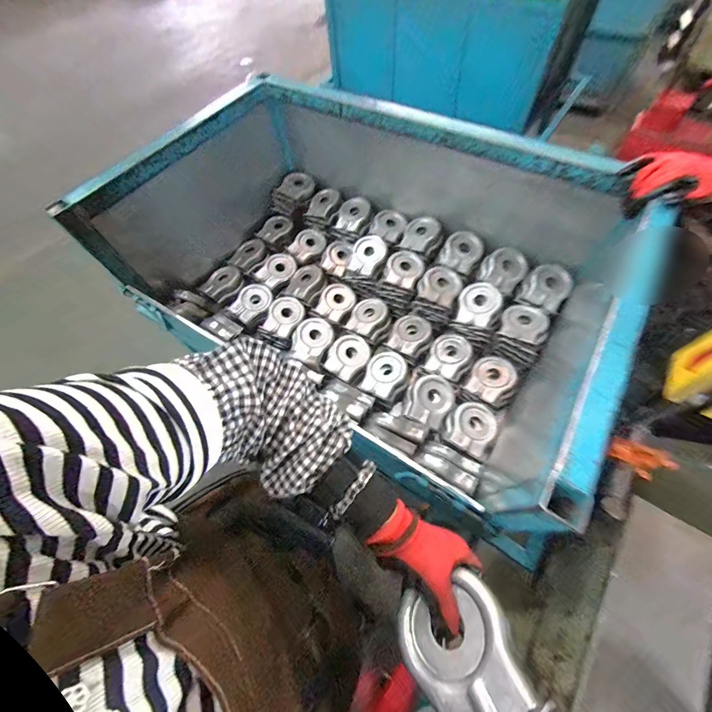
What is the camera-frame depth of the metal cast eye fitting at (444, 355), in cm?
78.7
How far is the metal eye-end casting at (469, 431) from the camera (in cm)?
69.9
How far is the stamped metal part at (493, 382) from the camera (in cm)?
74.6
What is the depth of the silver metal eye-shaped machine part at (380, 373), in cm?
76.7
